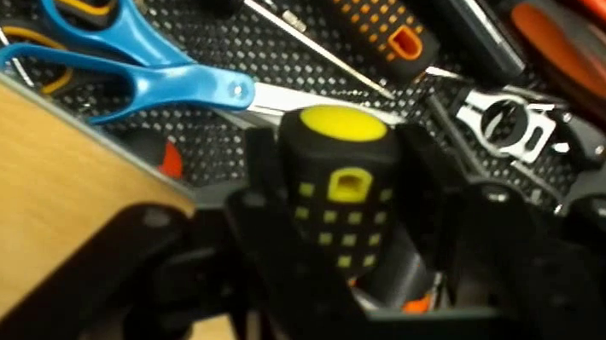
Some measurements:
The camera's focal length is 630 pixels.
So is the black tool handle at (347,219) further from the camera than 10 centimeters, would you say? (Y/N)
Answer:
Y
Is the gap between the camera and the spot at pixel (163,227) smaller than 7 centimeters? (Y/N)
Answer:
N
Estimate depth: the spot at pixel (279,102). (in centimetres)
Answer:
37 centimeters
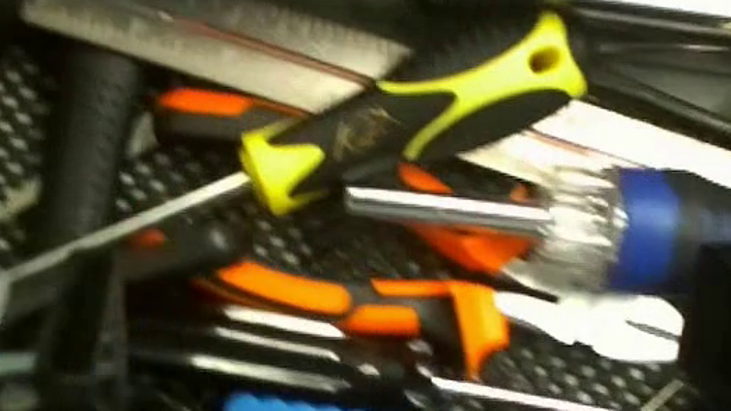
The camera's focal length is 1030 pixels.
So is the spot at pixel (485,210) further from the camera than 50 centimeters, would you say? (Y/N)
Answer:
N
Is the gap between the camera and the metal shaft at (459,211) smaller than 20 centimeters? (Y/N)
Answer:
N
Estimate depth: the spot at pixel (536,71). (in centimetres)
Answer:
26 centimeters
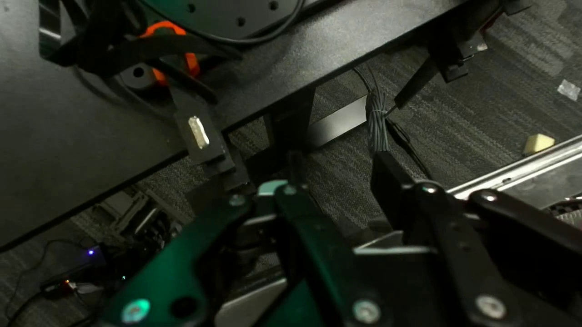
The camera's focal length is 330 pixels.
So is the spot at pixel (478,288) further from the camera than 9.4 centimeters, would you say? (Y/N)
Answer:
N
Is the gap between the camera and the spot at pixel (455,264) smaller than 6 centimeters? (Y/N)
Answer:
N
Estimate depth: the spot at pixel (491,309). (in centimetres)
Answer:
7 centimeters
